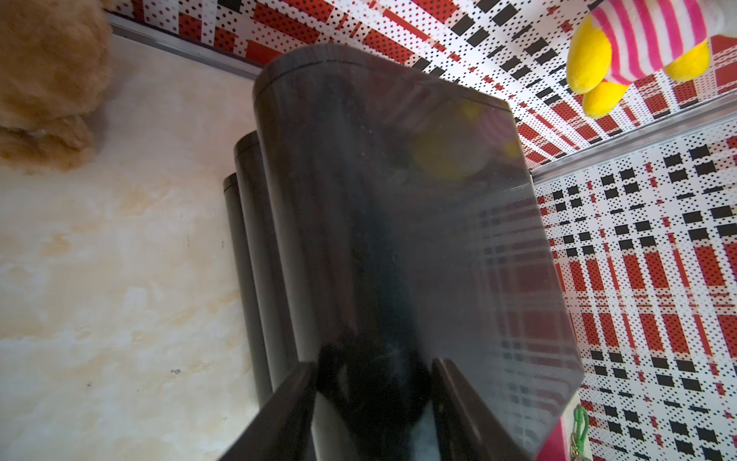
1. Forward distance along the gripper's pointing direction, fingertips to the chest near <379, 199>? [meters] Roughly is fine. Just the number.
0.04
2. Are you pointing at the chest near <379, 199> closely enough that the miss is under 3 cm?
no
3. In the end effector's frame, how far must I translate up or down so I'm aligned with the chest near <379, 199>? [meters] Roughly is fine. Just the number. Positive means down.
-0.05
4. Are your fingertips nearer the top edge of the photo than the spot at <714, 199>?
no
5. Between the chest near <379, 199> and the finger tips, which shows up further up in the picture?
the chest near <379, 199>
